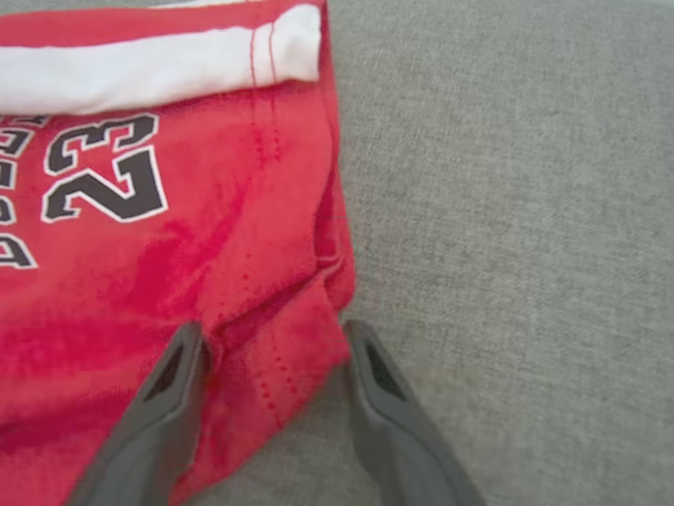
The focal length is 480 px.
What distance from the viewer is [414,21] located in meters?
0.16

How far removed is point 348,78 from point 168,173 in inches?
2.33

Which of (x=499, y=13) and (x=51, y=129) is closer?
(x=51, y=129)

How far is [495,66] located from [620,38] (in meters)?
0.04

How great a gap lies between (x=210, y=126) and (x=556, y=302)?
0.09m

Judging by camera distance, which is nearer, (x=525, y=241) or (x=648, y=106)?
(x=525, y=241)

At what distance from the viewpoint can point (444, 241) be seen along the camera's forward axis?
0.367ft

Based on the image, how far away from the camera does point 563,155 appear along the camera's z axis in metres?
0.13

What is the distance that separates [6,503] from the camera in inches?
3.30

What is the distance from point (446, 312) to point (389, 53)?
0.277ft

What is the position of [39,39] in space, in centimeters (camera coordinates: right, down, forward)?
(-8.6, -6.2, 13.1)

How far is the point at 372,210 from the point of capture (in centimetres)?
11.6

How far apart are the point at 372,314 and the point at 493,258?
3.0 centimetres

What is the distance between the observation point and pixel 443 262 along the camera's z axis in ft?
0.36

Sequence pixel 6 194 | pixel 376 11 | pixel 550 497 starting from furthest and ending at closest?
pixel 376 11 > pixel 6 194 > pixel 550 497

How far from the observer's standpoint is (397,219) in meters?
0.12

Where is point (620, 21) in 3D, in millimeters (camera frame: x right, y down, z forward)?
(88, -72, 158)

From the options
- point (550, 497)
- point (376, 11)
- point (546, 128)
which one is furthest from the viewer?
point (376, 11)

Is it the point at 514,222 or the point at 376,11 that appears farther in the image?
the point at 376,11

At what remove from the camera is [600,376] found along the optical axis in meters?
0.10

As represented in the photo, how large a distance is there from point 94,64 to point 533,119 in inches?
4.66

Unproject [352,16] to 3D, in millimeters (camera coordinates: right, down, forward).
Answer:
(5, -76, 158)

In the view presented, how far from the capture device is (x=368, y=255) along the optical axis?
0.11 metres
